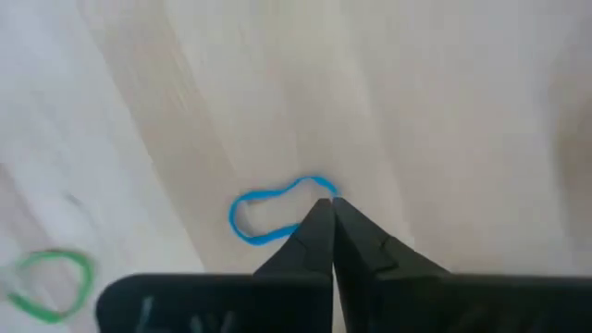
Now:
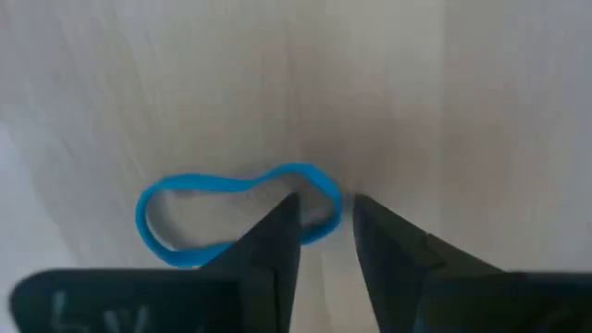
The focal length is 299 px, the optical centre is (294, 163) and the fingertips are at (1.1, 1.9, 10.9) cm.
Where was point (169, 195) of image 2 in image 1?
[244, 204]
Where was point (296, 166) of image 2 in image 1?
[308, 174]
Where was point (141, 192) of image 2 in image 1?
[229, 206]
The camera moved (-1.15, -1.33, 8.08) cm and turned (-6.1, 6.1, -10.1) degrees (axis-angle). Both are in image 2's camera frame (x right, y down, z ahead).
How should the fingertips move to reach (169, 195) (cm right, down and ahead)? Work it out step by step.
In image 1: (244, 204)
Lens distortion: small
Corrected for the turn = (244, 204) rotated by (6.1, -6.1, 10.1) degrees = (207, 160)
Parallax in x = 207 - 169 = 38 px
Pixels from centre = 207 - 294 = -87 px
Depth = (focal length * move right - pixels from centre * move ahead) / parallax = (299 * (-1.15) - (-87) * 8.08) / 38 = (-343.85 - (-702.96)) / 38 = 359.11 / 38 = 9.5 cm
Right of the camera = (x - centre x) * depth / focal length = (169 - 294) * 9.5 / 299 = -4.0 cm
Down from the camera = (y - centre y) * depth / focal length = (195 - 163) * 9.5 / 299 = 1.0 cm
Offset = (right, down, depth) - fingertips = (-4.0, 1.0, 9.5) - (1.1, 1.9, 10.9) = (-5.1, -0.9, -1.4) cm
Between the fingers? no
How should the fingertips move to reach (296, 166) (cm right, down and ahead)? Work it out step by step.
In image 1: (308, 174)
Lens distortion: small
Corrected for the turn = (308, 174) rotated by (6.1, -6.1, 10.1) degrees = (277, 142)
Parallax in y = 142 - 166 = -24 px
Pixels from centre = 142 - 163 = -21 px
Depth = (focal length * move down - pixels from centre * move ahead) / parallax = (299 * (-1.33) - (-21) * 8.08) / (-24) = (-397.67 - (-169.68)) / (-24) = -227.99 / (-24) = 9.5 cm
Right of the camera = (x - centre x) * depth / focal length = (296 - 294) * 9.5 / 299 = 0.1 cm
Down from the camera = (y - centre y) * depth / focal length = (166 - 163) * 9.5 / 299 = 0.1 cm
Offset = (right, down, depth) - fingertips = (0.1, 0.1, 9.5) - (1.1, 1.9, 10.9) = (-1.0, -1.8, -1.4) cm
Between the fingers? no
